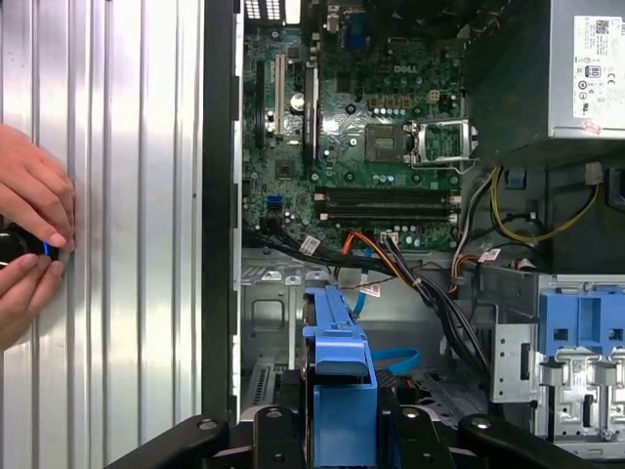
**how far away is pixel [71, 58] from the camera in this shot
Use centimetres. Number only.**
43.5

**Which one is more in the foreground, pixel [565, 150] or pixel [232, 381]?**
pixel [232, 381]

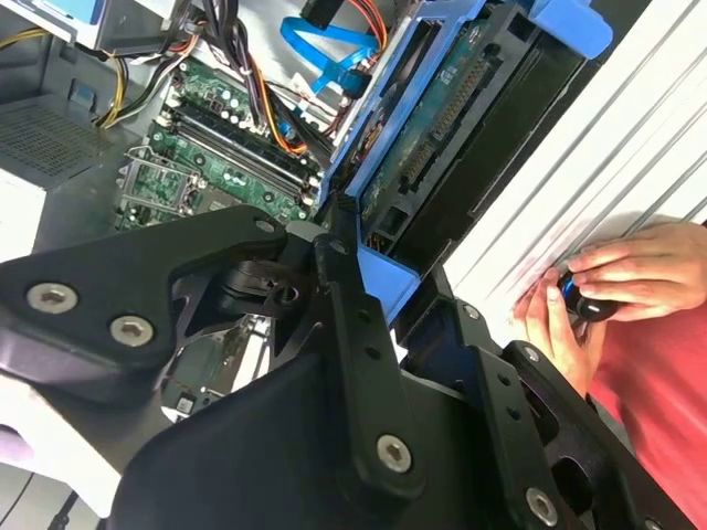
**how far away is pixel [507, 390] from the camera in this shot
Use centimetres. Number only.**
8.9

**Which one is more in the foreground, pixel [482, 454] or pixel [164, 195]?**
pixel [482, 454]

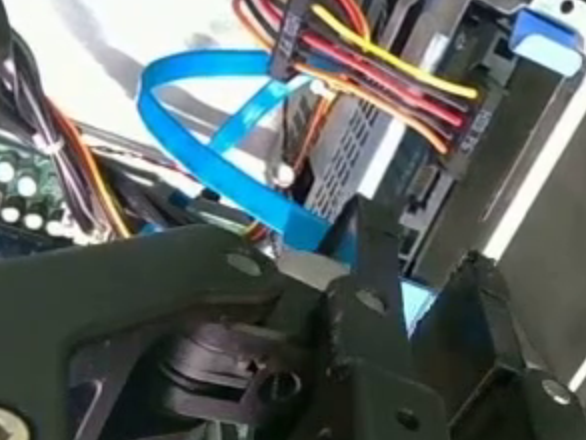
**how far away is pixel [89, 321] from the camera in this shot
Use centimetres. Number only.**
8.7

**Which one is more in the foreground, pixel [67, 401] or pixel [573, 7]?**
pixel [67, 401]

